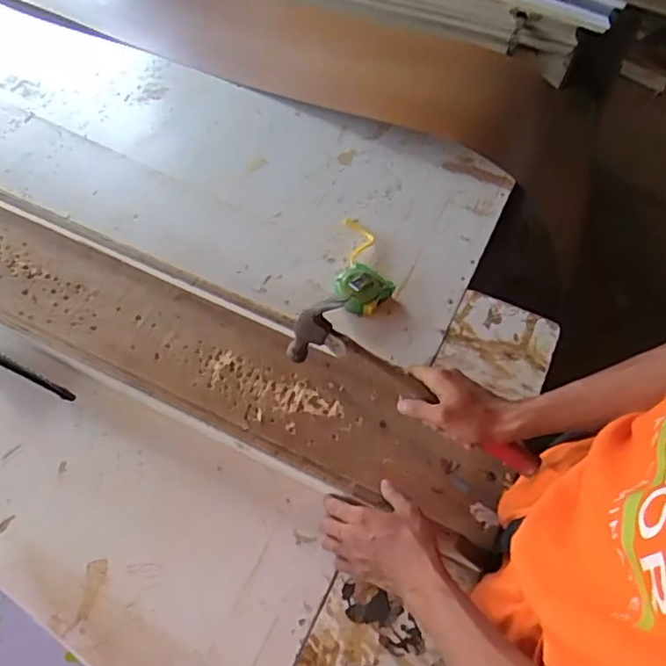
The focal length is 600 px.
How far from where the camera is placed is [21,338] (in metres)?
0.799

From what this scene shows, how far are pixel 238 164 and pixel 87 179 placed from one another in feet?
0.822

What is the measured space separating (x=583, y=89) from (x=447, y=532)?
1.042 meters

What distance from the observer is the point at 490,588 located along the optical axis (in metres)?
0.579

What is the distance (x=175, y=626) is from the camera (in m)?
0.646

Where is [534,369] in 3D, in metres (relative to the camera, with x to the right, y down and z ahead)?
(0.279, 0.050, 0.833)

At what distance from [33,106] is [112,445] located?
2.352 ft

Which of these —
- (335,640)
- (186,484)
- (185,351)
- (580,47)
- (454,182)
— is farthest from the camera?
(580,47)

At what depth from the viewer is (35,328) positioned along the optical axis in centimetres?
80.9

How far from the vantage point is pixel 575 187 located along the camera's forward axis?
1.431 metres

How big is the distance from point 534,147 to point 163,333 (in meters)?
0.922

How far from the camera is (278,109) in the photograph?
111.5 centimetres

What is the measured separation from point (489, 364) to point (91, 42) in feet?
3.416

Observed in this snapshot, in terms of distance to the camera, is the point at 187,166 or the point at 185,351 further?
the point at 187,166

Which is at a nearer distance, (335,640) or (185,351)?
(335,640)

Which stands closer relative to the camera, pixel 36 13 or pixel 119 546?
pixel 119 546

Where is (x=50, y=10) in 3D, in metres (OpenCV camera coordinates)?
(-0.616, -0.704, 1.315)

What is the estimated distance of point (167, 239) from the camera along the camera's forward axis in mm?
923

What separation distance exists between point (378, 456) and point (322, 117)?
680mm

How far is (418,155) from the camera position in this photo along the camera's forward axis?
104.1cm

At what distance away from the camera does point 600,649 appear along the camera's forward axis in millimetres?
261

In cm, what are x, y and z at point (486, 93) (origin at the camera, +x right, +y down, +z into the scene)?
(30.7, -48.0, 120.8)

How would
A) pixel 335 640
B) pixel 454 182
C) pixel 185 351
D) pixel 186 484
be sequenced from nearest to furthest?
pixel 335 640 < pixel 186 484 < pixel 185 351 < pixel 454 182
